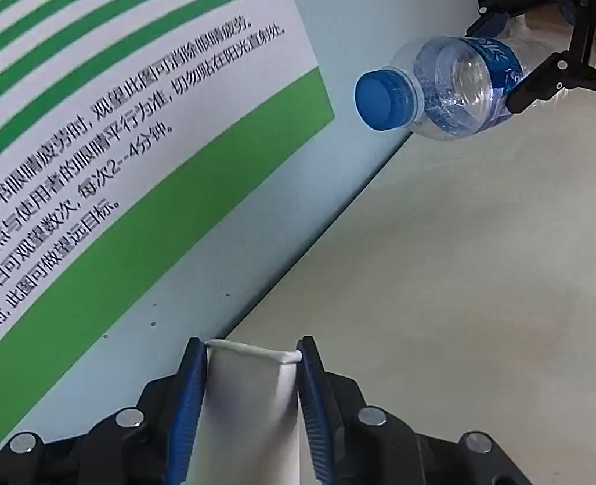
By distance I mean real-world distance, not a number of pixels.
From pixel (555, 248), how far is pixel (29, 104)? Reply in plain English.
The distance is about 40.0 centimetres.

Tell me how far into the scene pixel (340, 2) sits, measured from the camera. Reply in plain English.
Depth: 28.2 centimetres.

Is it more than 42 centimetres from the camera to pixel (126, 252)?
no

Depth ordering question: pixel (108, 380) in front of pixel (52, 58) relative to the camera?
no

